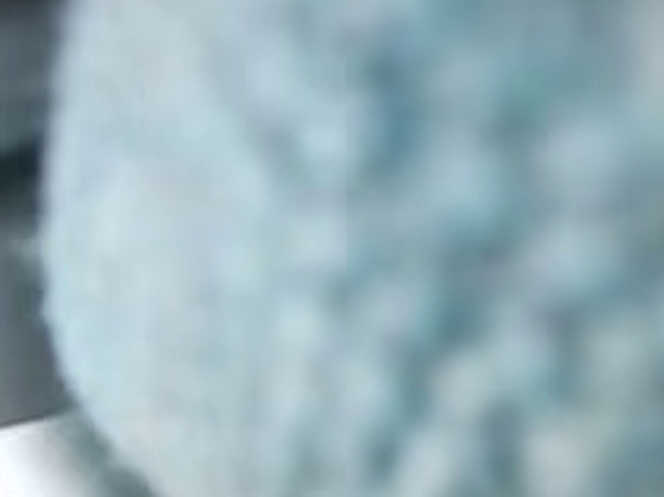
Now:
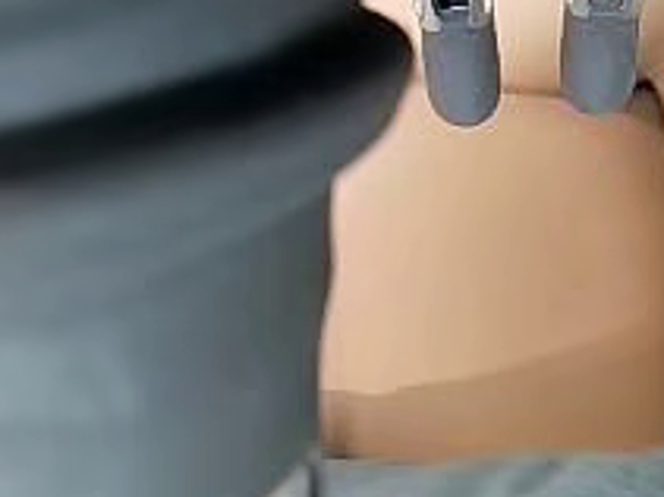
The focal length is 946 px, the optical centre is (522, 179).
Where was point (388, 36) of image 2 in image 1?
on the gripper
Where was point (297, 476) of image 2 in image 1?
on the gripper
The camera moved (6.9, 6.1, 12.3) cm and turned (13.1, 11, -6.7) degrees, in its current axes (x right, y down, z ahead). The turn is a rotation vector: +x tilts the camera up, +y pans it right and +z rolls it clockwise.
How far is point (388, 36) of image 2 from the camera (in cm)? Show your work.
Match in image 1: it moves with the camera, so can't triangulate
Depth ≈ 6.7 cm
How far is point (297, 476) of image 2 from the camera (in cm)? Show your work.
Match in image 1: it moves with the camera, so can't triangulate
Depth ≈ 7.5 cm
